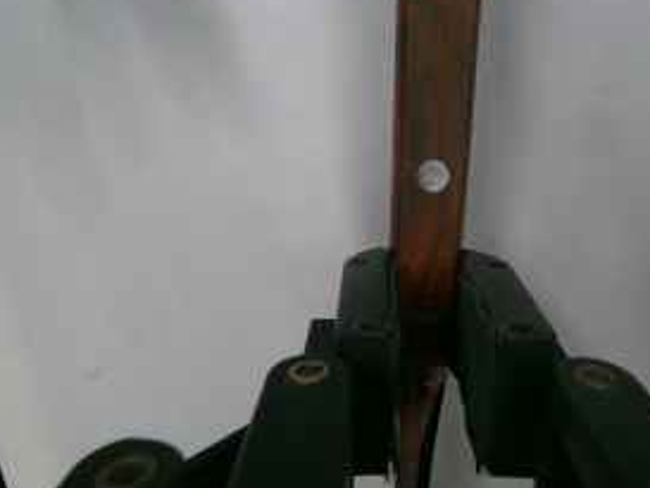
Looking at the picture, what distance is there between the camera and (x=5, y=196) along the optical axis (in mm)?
137

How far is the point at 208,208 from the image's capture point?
12.9cm

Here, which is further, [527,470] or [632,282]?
[632,282]

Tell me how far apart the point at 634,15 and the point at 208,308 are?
0.12 metres

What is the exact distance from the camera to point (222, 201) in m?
0.13

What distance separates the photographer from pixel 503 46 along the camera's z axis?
0.12 metres

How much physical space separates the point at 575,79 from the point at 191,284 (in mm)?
103

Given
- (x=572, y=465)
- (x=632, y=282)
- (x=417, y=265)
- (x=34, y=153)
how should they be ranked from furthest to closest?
(x=34, y=153) > (x=632, y=282) > (x=417, y=265) > (x=572, y=465)

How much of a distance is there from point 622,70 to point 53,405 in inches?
6.24

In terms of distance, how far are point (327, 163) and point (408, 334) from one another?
0.05 meters

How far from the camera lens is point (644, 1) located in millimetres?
115

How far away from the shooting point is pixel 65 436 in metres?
0.13

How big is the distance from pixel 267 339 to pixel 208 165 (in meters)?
0.04

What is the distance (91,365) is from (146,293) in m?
0.02

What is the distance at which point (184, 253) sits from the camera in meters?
0.13

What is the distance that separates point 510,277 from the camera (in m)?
0.08

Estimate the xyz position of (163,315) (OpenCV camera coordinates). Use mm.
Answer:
(-39, 17, 129)

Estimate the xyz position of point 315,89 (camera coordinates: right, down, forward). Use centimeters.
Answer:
(-0.2, -3.7, 12.6)

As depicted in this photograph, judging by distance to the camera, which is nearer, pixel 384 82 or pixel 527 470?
pixel 527 470

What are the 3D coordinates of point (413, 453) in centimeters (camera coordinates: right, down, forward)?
(1.6, 3.9, 9.4)

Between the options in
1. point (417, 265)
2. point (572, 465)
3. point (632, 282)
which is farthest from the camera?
point (632, 282)

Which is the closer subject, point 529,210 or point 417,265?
point 417,265

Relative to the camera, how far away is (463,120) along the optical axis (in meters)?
0.08
